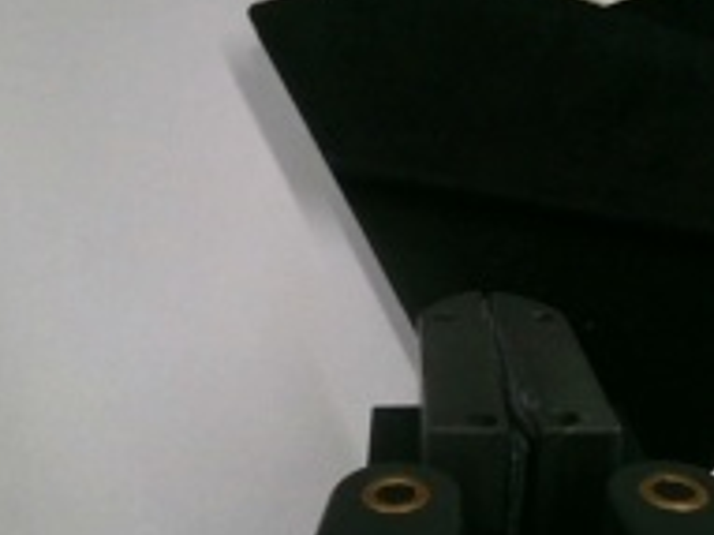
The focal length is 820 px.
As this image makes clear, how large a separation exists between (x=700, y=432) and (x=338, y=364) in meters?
0.066

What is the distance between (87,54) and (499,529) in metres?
0.154

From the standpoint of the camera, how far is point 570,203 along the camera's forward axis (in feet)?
0.521

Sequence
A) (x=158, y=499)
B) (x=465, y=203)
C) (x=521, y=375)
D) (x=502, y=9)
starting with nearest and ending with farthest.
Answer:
(x=521, y=375) → (x=158, y=499) → (x=465, y=203) → (x=502, y=9)

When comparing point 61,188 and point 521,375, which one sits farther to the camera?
point 61,188

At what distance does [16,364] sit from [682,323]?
12.3 cm

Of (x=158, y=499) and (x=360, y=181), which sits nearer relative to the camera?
(x=158, y=499)

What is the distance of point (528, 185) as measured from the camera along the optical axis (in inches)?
6.35

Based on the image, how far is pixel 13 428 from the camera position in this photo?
0.148 metres

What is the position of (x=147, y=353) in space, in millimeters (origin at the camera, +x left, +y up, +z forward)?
(38, -16, 153)

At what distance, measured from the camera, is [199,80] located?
184 millimetres

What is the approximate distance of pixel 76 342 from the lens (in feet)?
0.508

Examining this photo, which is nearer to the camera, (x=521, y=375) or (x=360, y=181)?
(x=521, y=375)

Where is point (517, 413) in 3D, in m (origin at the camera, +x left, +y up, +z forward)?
(-0.016, -0.014, 0.078)

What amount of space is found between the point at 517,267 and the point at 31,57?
4.68 inches

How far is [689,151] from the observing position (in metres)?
0.163

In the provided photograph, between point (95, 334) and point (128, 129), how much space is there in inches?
1.89

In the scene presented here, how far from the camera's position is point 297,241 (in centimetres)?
16.3

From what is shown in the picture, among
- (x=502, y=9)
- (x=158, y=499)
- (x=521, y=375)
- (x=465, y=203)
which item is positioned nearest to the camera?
(x=521, y=375)

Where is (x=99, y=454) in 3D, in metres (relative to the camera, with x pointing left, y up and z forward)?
(0.045, -0.033, 0.144)

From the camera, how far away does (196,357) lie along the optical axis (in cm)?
15.2

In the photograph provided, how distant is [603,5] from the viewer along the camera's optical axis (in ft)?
0.606

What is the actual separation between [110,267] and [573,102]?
10.0 centimetres
